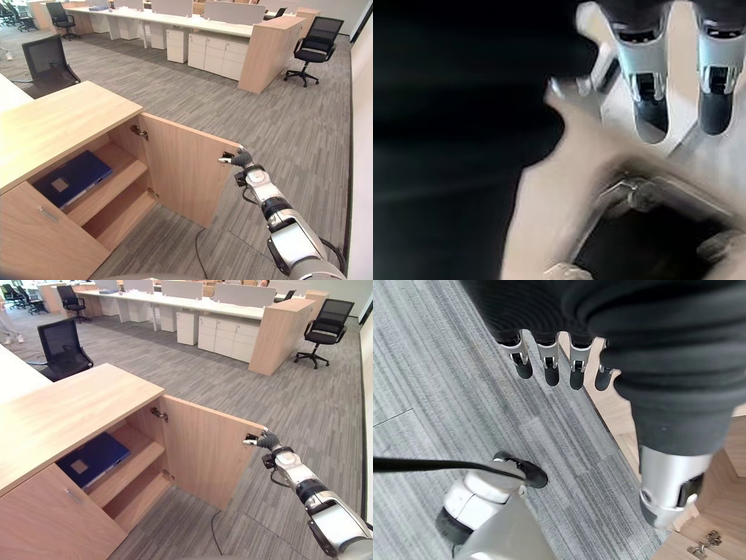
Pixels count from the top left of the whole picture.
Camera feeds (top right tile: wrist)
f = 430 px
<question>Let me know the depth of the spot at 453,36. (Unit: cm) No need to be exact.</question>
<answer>5 centimetres.</answer>
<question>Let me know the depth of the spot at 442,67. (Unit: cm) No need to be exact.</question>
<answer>The spot at 442,67 sits about 5 centimetres away.</answer>
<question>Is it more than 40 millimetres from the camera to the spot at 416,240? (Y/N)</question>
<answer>Y</answer>
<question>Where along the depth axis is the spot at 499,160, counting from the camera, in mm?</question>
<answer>I'd say 59 millimetres.</answer>
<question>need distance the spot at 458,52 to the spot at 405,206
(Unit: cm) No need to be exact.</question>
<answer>About 2 centimetres apart.</answer>
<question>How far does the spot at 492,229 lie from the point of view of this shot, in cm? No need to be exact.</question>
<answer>Close to 7 centimetres.</answer>
